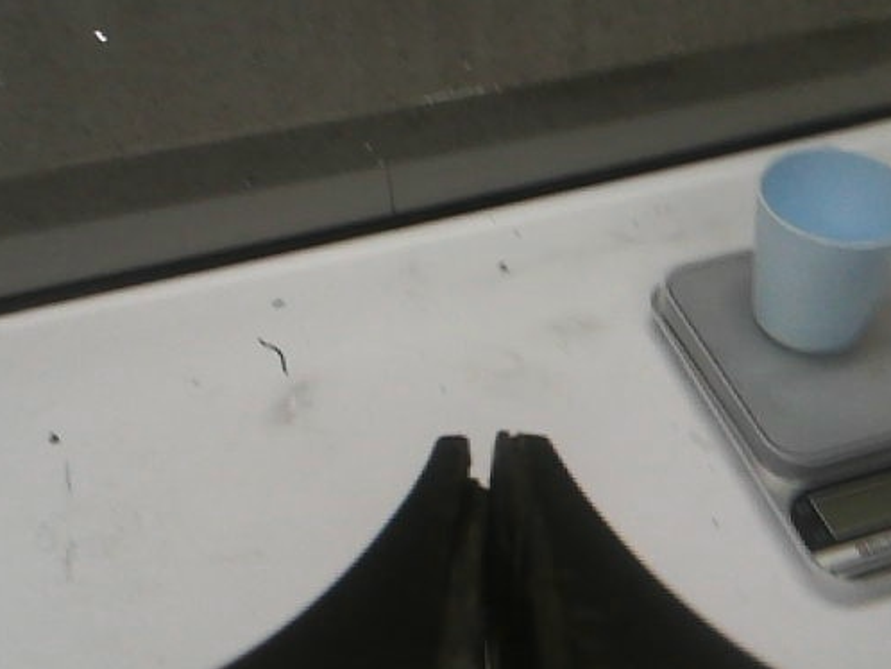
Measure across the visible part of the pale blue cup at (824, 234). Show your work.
True size: about 10.2 cm
Edge pixels: (780, 342), (857, 155)
Size in the image = sqrt((857 - 780)^2 + (342 - 155)^2) = 202 px
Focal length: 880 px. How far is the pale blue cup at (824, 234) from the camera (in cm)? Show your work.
Distance from the camera = focal length * true size / size in the image = 880 * 10.2 / 202 = 44.4 cm
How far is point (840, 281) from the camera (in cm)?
41.7
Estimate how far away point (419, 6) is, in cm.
57.5
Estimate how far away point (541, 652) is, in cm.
7.5
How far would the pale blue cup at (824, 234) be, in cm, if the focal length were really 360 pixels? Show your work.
Distance from the camera = focal length * true size / size in the image = 360 * 10.2 / 202 = 18.2 cm
